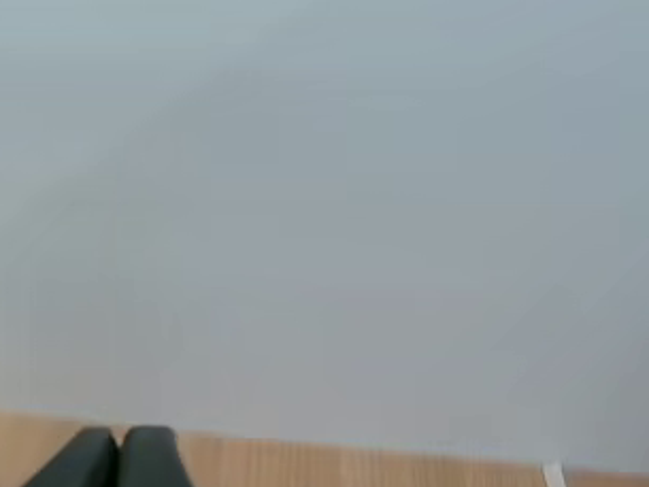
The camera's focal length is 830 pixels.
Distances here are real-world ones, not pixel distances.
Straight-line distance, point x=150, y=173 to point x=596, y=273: 274 millimeters.
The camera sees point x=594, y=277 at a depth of 517 millimeters.
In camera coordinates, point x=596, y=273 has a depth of 515 millimeters.
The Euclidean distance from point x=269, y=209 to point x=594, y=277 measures 199 millimeters.
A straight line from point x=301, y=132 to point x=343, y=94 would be 33 millimeters long.
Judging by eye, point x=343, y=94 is 466 millimeters from the camera.
